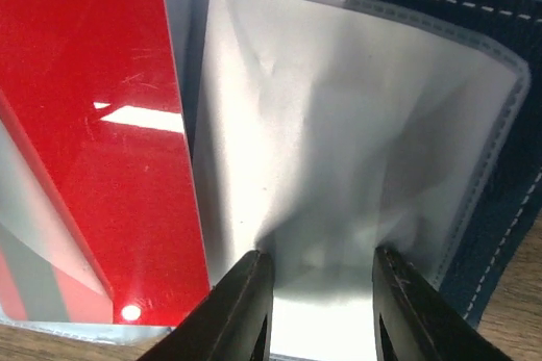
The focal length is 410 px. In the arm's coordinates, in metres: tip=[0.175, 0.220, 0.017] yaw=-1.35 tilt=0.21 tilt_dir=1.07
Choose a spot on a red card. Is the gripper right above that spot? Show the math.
Red card: pixel (79, 67)
Where the gripper would land: (322, 271)
Offset right in the picture ≈ -0.042 m
Offset up in the picture ≈ 0.050 m
Picture right, in the arm's axes = (cos(yaw), sin(yaw)) = (cos(-1.35), sin(-1.35)) = (0.219, -0.976)
Picture up, in the arm's axes = (-sin(yaw), cos(yaw)) = (0.976, 0.219)
Move = offset right × picture right + offset up × picture up = -0.042 × (0.219, -0.976) + 0.050 × (0.976, 0.219) = (0.040, 0.052) m
New position = tip + move = (0.175, 0.220) + (0.040, 0.052) = (0.215, 0.272) m
Distance to move = √(0.040² + 0.052²) = 0.066 m
Lined up (within 0.02 m)? 0.066 ≥ 0.02, so no
